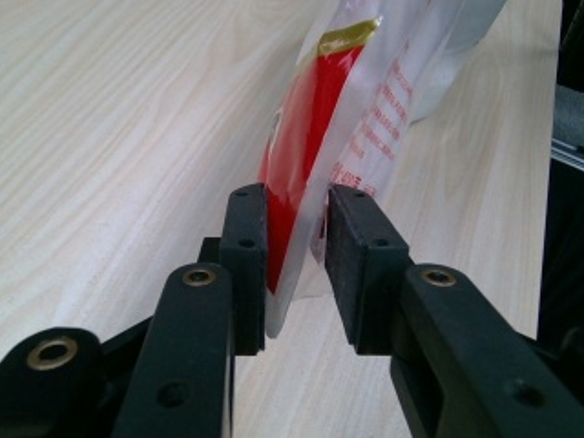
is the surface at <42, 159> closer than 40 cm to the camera Yes.
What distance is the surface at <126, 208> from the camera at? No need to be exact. 22 cm.
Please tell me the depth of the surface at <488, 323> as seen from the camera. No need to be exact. 6 cm.
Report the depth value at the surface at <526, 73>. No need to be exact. 35 cm.
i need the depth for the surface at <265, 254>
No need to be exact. 8 cm.
